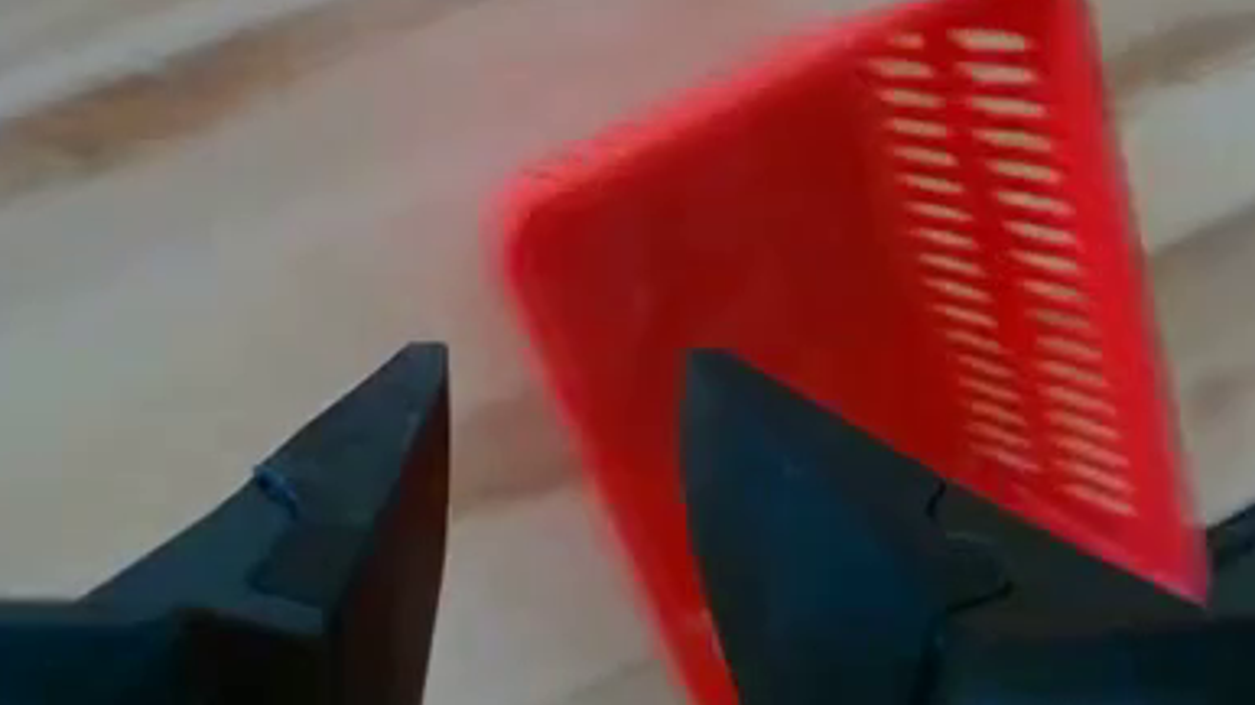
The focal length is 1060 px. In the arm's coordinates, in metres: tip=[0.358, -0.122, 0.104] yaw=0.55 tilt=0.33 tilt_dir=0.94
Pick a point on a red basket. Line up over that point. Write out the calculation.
Red basket: pixel (850, 222)
Going straight down, the gripper lands at: (363, 187)
Offset right in the picture ~ 0.102 m
Offset up in the picture ~ -0.010 m
Picture right, in the arm's axes = (cos(yaw), sin(yaw)) = (cos(0.55), sin(0.55)) = (0.853, 0.523)
Picture up, in the arm's axes = (-sin(yaw), cos(yaw)) = (-0.523, 0.853)
Move = offset right * picture right + offset up * picture up = 0.102 * (0.853, 0.523) + (-0.010) * (-0.523, 0.853) = (0.092, 0.045) m
Goal = tip + move = (0.358, -0.122) + (0.092, 0.045) = (0.450, -0.077) m
Length of the move = sqrt(0.092**2 + 0.045**2) = 0.102 m
Lined up before moving (within 0.02 m)? 0.102 >= 0.02, so no
